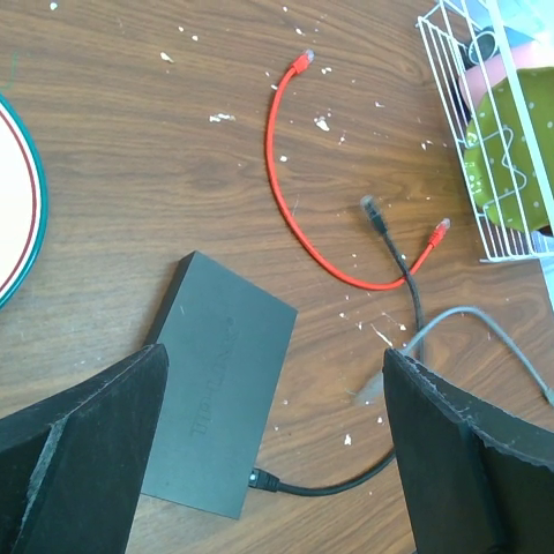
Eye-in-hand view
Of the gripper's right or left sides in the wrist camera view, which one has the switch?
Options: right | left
left
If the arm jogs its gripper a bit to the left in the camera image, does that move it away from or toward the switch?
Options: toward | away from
toward
